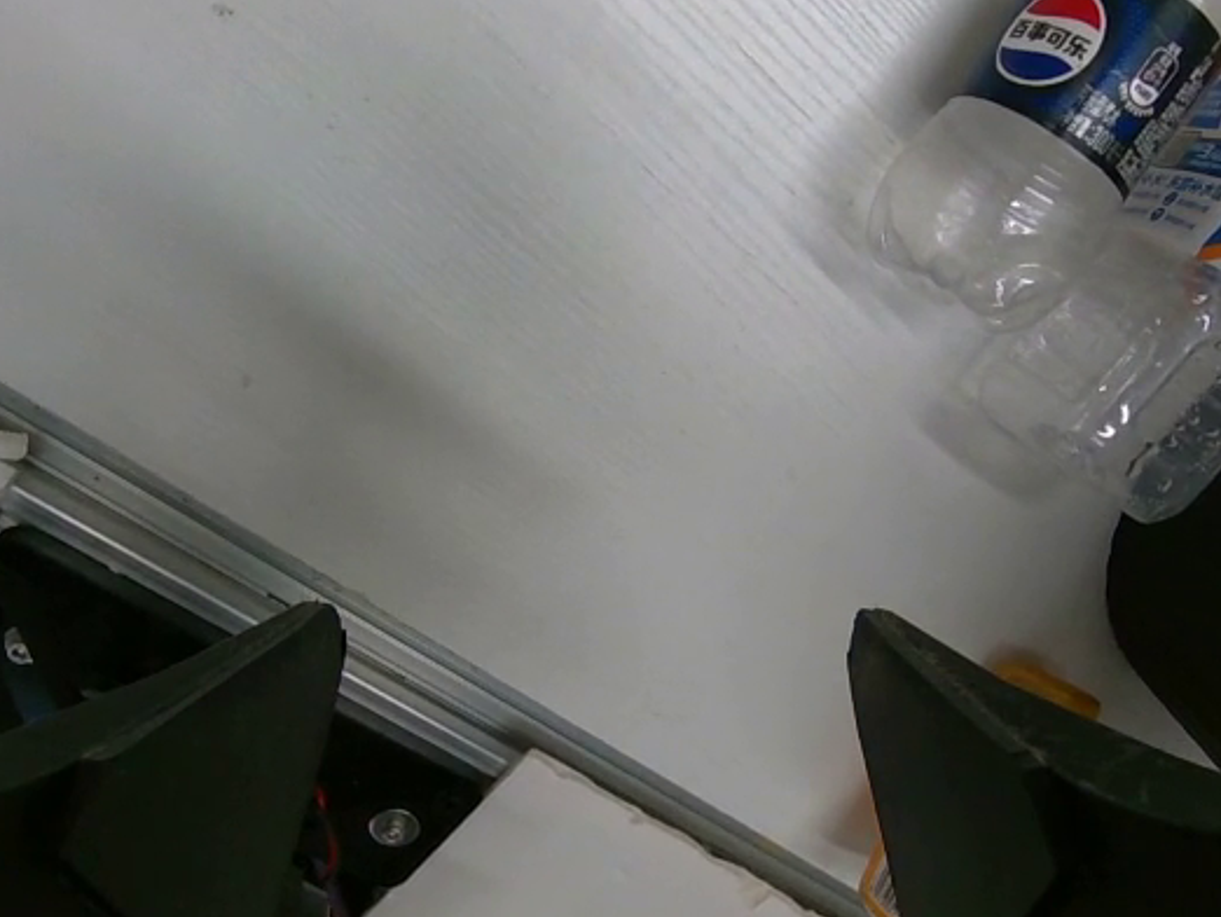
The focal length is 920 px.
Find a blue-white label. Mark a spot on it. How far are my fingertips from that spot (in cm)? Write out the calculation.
Where the fingertips would meet: at (590, 627), depth ≈ 14.9 cm
Blue-white label: at (1105, 57), depth ≈ 22.7 cm
Ahead = object depth - fingertip depth = 22.7 - 14.9 = 7.8 cm
Right of the fingertips ≈ 12.6 cm
Down from the fingertips ≈ -13.3 cm
Straight-line distance = sqrt(ahead^2 + right^2 + down^2) = sqrt(7.8^2 + 12.6^2 + (-13.3)^2) = 19.9 cm
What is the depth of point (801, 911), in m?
0.42
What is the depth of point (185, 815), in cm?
9.8
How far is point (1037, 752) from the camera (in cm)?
8.6
